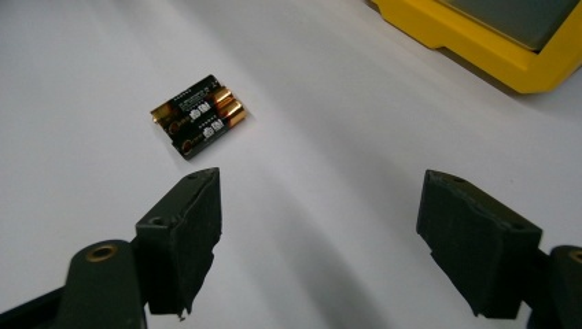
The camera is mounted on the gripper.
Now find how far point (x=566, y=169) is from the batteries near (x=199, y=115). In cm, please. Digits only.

21.3

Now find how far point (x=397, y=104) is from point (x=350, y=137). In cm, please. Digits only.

4.0

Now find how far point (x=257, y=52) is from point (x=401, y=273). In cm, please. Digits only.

18.2

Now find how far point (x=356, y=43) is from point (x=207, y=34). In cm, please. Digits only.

12.1

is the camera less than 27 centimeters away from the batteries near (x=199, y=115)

yes

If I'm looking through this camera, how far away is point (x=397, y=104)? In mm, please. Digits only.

193

